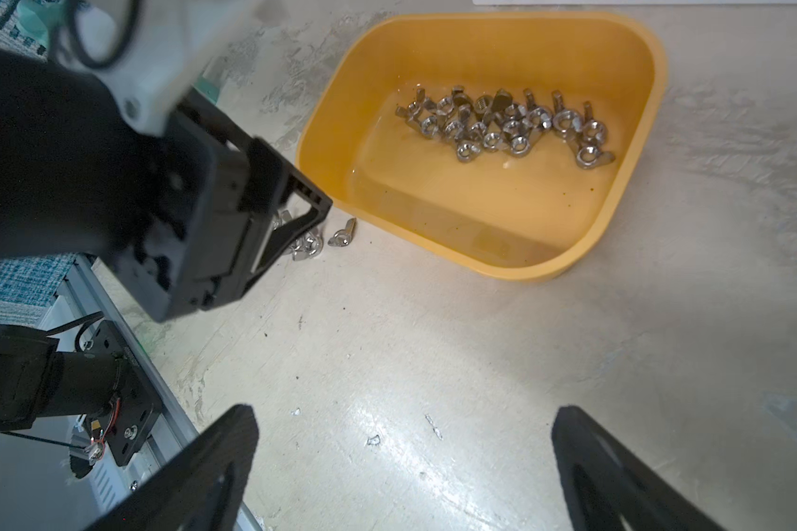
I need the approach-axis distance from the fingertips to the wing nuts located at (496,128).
Around 228 mm

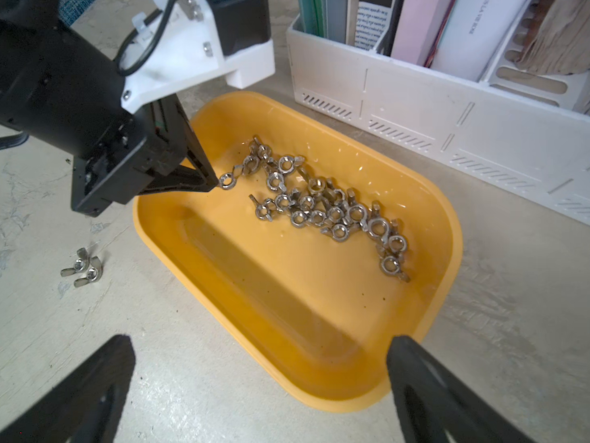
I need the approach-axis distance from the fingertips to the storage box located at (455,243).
Around 83 mm

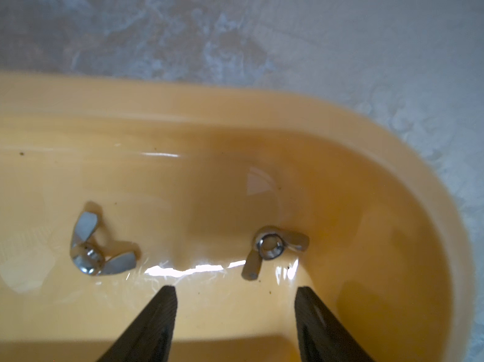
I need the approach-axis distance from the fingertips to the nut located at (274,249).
Around 20 mm

